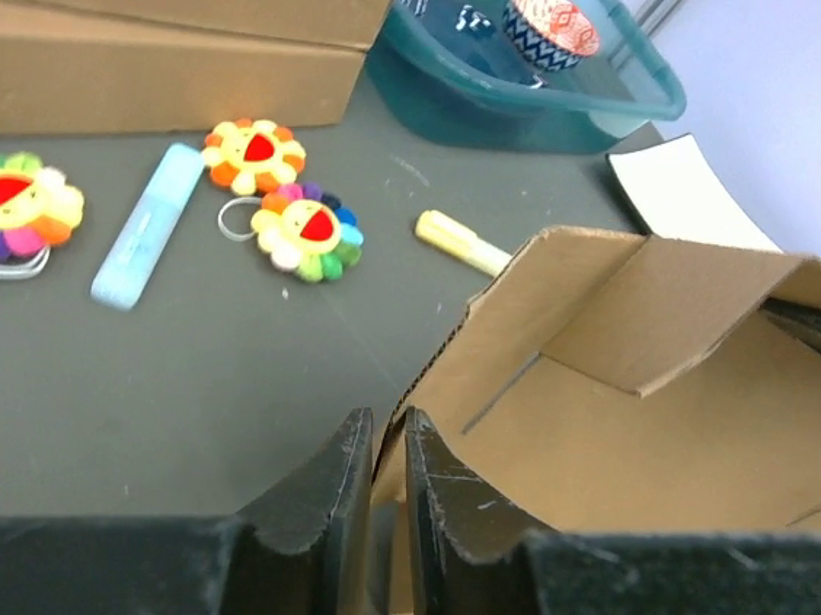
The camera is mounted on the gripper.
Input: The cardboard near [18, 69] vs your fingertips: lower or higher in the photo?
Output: Higher.
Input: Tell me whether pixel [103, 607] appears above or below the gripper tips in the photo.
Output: Below.
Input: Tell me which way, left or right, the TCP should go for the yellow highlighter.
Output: Right.
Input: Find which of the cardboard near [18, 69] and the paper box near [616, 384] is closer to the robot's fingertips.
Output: The paper box.
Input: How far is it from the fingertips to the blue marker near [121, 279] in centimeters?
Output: 21.1 cm.
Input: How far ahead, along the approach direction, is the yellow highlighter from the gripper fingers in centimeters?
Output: 26.1 cm.
